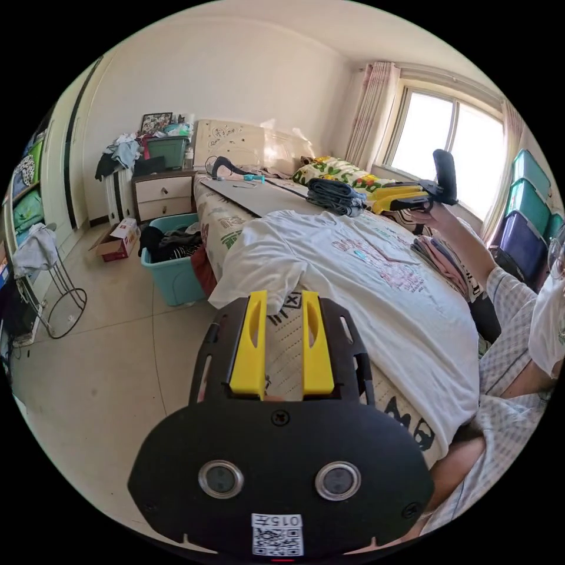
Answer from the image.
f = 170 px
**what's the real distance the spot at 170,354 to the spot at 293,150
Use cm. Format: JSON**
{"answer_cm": 318}

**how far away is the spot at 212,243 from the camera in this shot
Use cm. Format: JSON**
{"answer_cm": 51}

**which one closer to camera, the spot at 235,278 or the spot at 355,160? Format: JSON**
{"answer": "spot at 235,278"}

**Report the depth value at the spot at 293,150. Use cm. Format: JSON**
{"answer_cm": 223}

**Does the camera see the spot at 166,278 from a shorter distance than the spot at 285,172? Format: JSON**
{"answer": true}

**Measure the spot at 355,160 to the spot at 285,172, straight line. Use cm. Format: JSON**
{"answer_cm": 122}

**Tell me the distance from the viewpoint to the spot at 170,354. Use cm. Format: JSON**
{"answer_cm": 67}

